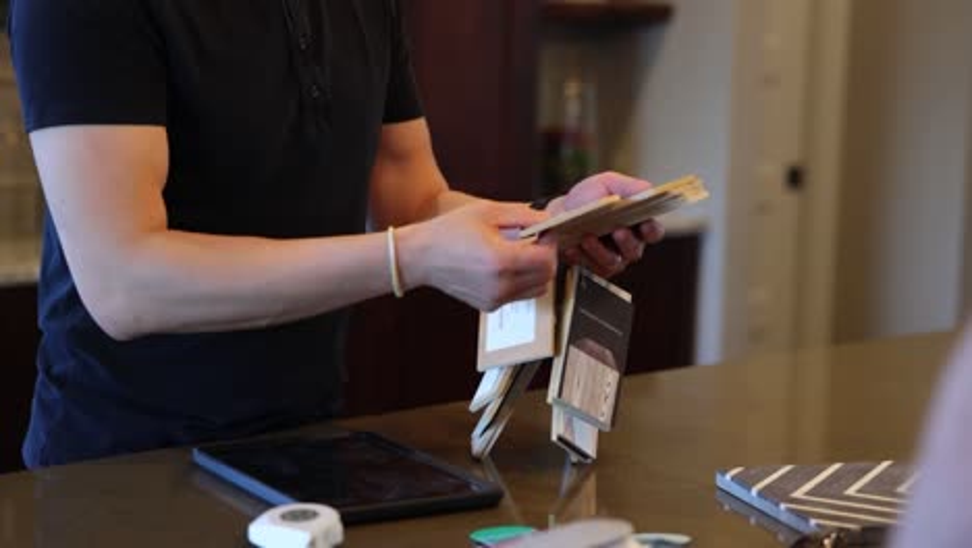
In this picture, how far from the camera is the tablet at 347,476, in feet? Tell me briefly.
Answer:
The depth of the tablet at 347,476 is 5.5 ft.
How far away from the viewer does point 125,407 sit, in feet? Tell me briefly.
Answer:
In camera coordinates, point 125,407 has a depth of 6.0 ft.
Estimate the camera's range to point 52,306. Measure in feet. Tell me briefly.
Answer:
Point 52,306 has a depth from the camera of 6.1 ft.
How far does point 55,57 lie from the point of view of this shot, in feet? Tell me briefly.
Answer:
The depth of point 55,57 is 5.6 ft.
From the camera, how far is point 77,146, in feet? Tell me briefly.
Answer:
The distance from the camera to point 77,146 is 5.5 ft.
